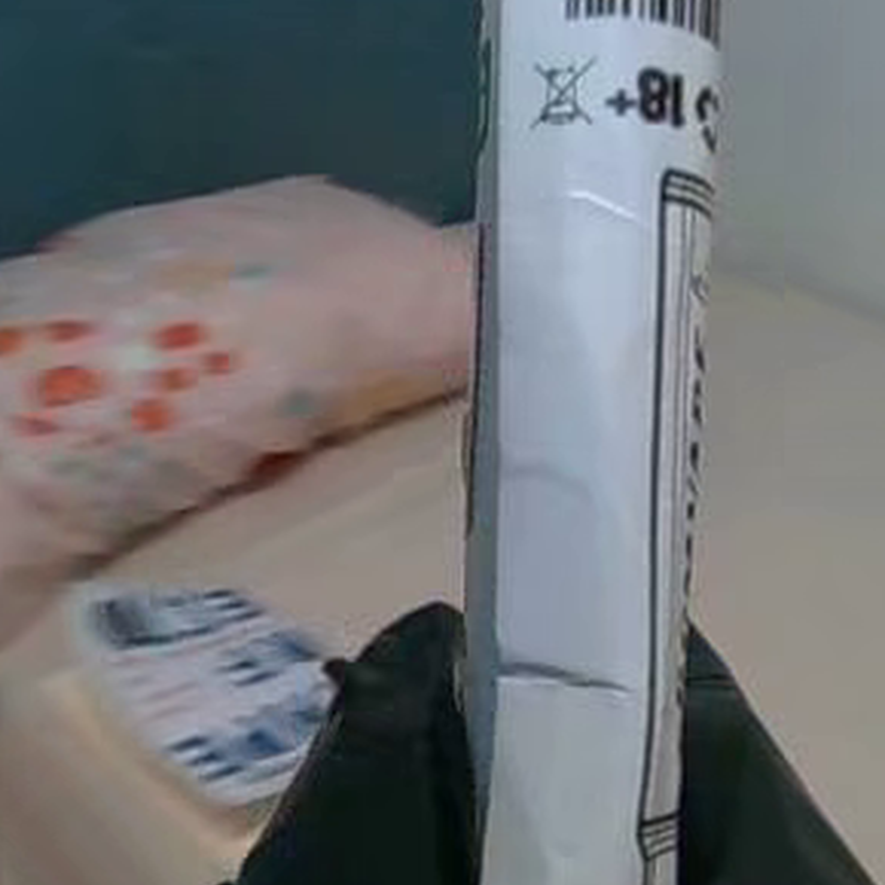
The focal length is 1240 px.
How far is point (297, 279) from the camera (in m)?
0.93
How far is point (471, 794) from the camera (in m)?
0.07
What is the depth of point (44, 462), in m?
0.80
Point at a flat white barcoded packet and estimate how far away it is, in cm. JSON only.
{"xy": [596, 395], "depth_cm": 6.9}
